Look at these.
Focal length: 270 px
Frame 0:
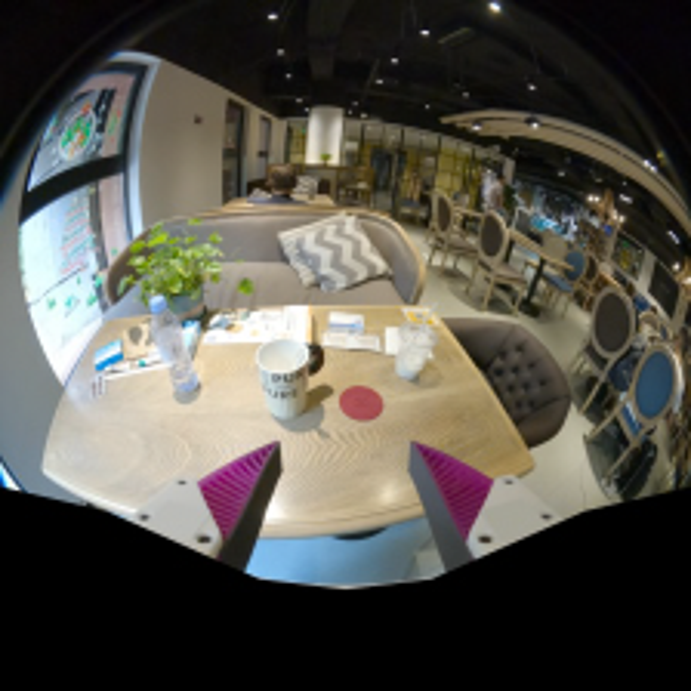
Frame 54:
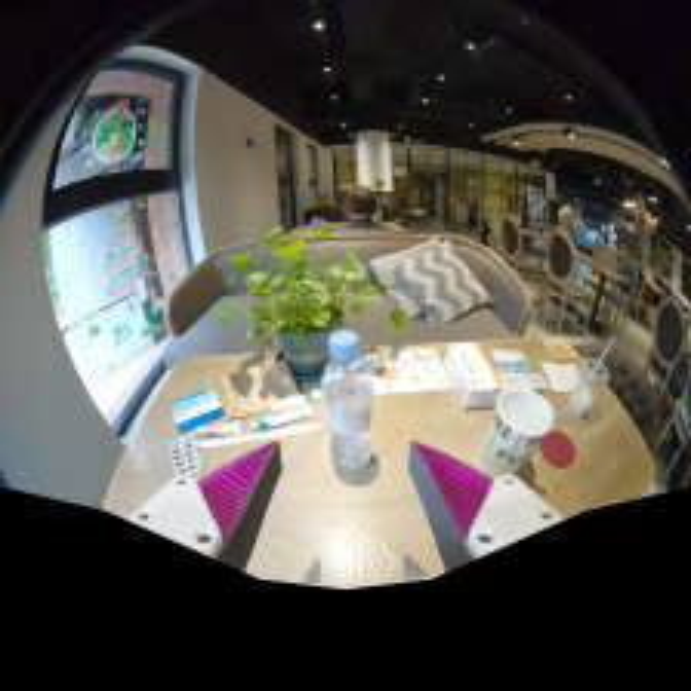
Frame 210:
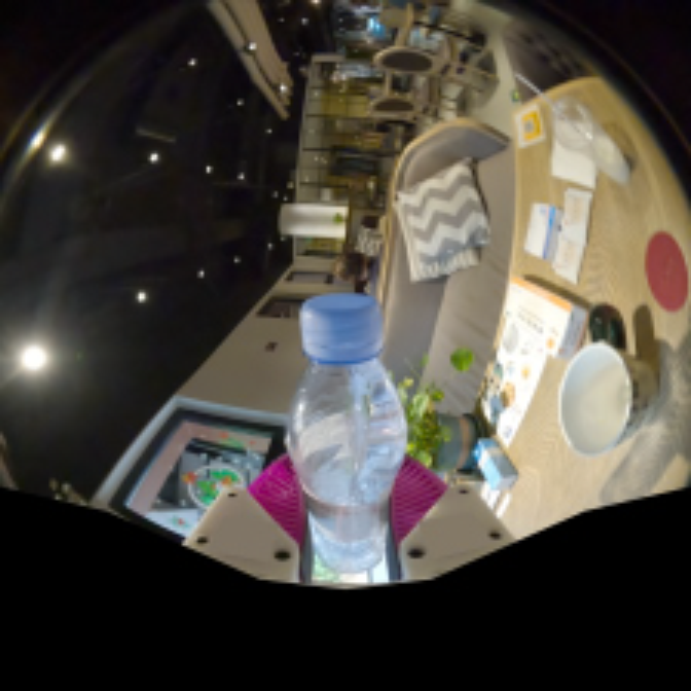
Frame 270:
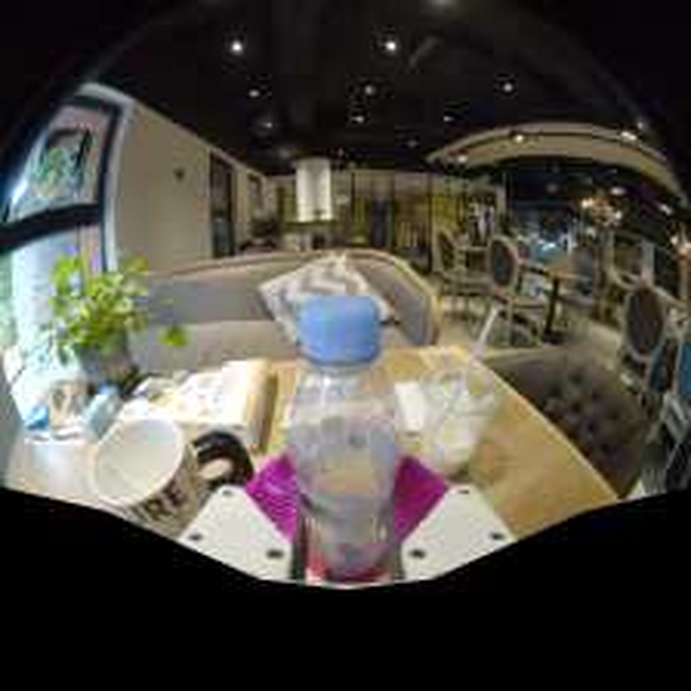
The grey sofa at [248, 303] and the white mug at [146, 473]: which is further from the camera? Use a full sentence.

When the grey sofa at [248, 303] and the white mug at [146, 473] are compared by camera distance, the farther is the grey sofa.

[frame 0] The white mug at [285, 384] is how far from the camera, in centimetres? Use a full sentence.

The distance between the lens and the white mug at [285, 384] is 41.5 centimeters.

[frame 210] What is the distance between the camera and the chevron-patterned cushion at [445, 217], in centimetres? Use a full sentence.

The chevron-patterned cushion at [445, 217] has a depth from the camera of 97.1 centimeters.

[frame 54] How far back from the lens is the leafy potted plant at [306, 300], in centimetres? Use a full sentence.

The distance from the camera to the leafy potted plant at [306, 300] is 46.8 centimeters.

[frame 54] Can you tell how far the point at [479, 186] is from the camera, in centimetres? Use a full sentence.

The camera sees the point at [479, 186] at a depth of 483.3 centimeters.

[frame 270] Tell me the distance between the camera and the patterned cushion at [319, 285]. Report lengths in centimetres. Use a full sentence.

Looking through the camera, the patterned cushion at [319, 285] is about 116.0 centimeters away.

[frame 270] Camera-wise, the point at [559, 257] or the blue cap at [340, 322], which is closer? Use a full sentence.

Checking the point at [559, 257] against the blue cap at [340, 322], the one with less depth is the blue cap at [340, 322].

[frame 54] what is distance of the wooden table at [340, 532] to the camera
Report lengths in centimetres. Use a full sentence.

The z-distance from the camera to the wooden table at [340, 532] is 28.7 centimeters.

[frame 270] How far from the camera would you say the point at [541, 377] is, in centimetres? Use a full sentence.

In camera coordinates, the point at [541, 377] has a depth of 64.0 centimeters.

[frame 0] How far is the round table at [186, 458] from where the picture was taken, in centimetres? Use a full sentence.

The distance from the camera to the round table at [186, 458] is 37.9 centimeters.

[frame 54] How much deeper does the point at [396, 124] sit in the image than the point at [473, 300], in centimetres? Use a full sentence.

Subtracting the depth of the point at [473, 300] from that of the point at [396, 124] gives 245.5 centimeters.

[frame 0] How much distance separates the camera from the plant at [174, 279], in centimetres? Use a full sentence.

Seen from the camera, the plant at [174, 279] lies at a depth of 54.0 centimeters.

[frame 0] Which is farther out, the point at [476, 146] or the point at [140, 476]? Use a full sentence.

Between the point at [476, 146] and the point at [140, 476], the more distant from the lens is the point at [476, 146].

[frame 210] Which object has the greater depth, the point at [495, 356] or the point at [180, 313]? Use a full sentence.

Of the point at [495, 356] and the point at [180, 313], the one farther from the camera is the point at [180, 313].

